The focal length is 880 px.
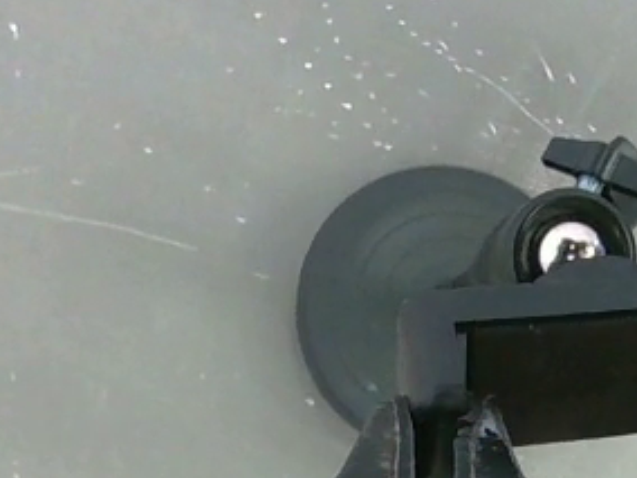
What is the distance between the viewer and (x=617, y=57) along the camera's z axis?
1.185ft

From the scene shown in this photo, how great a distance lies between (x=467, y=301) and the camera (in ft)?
0.457

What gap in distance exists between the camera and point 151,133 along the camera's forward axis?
1.227 ft

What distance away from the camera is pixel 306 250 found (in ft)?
1.173

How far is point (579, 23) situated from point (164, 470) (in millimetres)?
249

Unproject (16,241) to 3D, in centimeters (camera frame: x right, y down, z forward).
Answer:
(-12.0, 0.2, 37.0)

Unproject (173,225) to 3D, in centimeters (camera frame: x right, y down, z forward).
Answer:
(-5.7, -0.5, 36.5)

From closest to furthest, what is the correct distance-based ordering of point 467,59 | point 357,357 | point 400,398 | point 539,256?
1. point 400,398
2. point 539,256
3. point 357,357
4. point 467,59

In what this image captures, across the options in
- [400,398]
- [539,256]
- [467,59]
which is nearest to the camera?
[400,398]

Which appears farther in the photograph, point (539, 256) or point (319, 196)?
point (319, 196)

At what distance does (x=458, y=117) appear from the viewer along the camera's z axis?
0.363 m

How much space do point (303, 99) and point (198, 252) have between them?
0.076m

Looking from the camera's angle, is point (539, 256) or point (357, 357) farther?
point (357, 357)

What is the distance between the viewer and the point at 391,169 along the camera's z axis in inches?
14.20

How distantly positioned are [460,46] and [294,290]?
0.123 meters

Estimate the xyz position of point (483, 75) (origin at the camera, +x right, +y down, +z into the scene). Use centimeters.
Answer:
(6.9, -6.8, 36.5)

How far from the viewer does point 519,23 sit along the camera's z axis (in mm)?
368

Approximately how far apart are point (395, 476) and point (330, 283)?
243 mm

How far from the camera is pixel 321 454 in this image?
340 mm

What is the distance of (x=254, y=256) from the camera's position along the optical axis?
1.178 feet

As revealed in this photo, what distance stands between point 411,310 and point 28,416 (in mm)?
258

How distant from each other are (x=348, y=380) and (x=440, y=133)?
10.8 centimetres
